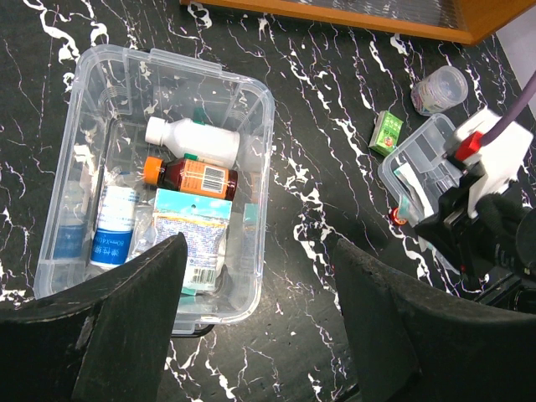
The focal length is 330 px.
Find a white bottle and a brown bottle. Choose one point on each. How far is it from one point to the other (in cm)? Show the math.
White bottle: at (209, 142), depth ≈ 36.0 cm
Brown bottle: at (182, 175), depth ≈ 34.6 cm
Difference across the image ≈ 4.5 cm
Depth difference = 36.0 - 34.6 = 1.4 cm
Distance = √(difference across the image² + depth difference²) = √(4.5² + 1.4²) = 4.7 cm
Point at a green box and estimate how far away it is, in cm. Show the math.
Pixel: (388, 127)
Opposite edges: (380, 152), (392, 114)
Size in the image = √((392 - 380)² + (152 - 114)²) = 40 px
Real size ≈ 6.0 cm
Distance = focal length · real size / size in the image = 330 · 6.0 / 40 = 49.5 cm
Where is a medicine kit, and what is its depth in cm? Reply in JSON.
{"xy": [164, 155], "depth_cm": 38.6}
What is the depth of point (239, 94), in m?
0.31
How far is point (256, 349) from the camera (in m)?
0.38
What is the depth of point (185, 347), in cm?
35.9
